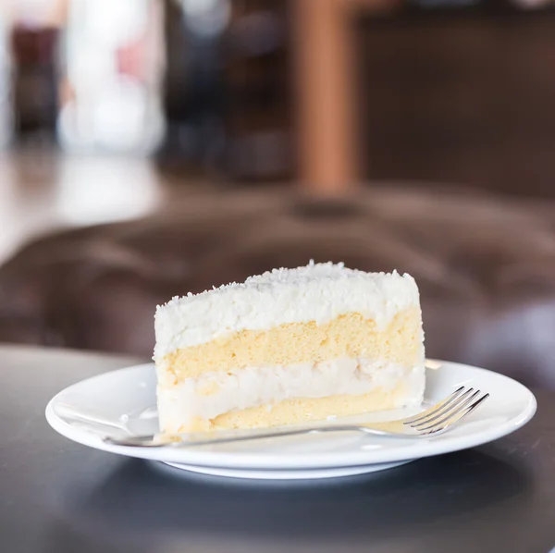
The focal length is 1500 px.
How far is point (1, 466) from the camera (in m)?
0.609
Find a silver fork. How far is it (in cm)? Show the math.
Position in the image: (389, 427)
Edge pixels: (106, 441), (487, 397)
Size in the image = √((487 - 106)² + (441 - 397)²) = 384 px
Physical size ≈ 15.2 cm
Depth = focal length × physical size / size in the image = 1500 × 15.2 / 384 = 59.4 cm
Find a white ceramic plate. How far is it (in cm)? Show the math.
Position in the image: (283, 454)
Edge pixels: (54, 428), (531, 417)
Size in the image = √((531 - 54)² + (428 - 417)²) = 477 px
Physical size ≈ 18.6 cm
Depth = focal length × physical size / size in the image = 1500 × 18.6 / 477 = 58.5 cm
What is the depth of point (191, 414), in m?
0.598
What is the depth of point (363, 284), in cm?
61.6
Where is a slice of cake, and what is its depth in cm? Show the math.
Position in the image: (289, 350)
Edge pixels: (156, 370), (421, 329)
Size in the image = √((421 - 156)² + (370 - 329)²) = 268 px
Physical size ≈ 10.9 cm
Depth = focal length × physical size / size in the image = 1500 × 10.9 / 268 = 61.0 cm
